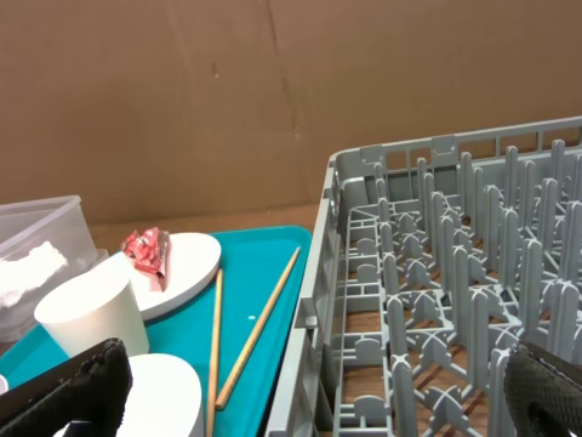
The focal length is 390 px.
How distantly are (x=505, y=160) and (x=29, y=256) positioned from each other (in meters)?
0.591

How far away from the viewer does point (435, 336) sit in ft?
0.923

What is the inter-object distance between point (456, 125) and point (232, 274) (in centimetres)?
37.0

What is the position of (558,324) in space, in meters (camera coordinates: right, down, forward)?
(0.173, 0.069, 0.242)

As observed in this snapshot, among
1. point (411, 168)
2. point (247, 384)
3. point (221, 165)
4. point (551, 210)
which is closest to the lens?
point (247, 384)

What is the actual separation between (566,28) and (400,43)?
20.3 centimetres

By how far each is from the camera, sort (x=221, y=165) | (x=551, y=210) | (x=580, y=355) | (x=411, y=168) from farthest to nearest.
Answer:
(x=221, y=165) > (x=411, y=168) > (x=551, y=210) > (x=580, y=355)

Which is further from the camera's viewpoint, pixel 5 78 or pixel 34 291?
pixel 5 78

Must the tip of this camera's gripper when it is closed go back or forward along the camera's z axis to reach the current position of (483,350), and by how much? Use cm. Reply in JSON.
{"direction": "forward", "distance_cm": 16.0}

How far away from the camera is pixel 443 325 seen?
32.2cm

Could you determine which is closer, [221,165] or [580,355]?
[580,355]

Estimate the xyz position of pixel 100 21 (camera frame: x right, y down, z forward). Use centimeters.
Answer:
(-28.0, -29.0, 59.0)

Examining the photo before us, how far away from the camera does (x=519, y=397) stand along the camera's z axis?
86 mm

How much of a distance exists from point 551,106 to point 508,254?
0.293 m

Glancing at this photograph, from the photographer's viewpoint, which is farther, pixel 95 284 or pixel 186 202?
pixel 186 202

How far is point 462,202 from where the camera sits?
488 millimetres

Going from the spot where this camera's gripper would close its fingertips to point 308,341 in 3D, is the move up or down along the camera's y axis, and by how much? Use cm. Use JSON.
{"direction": "down", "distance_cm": 3.7}

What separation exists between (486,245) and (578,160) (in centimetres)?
13.8

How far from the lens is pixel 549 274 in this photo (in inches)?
13.31

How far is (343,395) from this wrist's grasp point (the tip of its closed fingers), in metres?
0.220

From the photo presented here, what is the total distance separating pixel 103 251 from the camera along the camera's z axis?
2.049 feet

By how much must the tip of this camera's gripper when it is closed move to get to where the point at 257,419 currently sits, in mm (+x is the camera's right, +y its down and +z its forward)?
(-30, 113, 196)

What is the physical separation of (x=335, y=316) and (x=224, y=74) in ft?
1.361

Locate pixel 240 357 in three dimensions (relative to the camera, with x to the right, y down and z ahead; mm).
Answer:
(-44, 123, 352)

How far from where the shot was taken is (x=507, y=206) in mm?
462

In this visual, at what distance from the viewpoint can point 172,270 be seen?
20.49 inches

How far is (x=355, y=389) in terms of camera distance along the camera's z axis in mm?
295
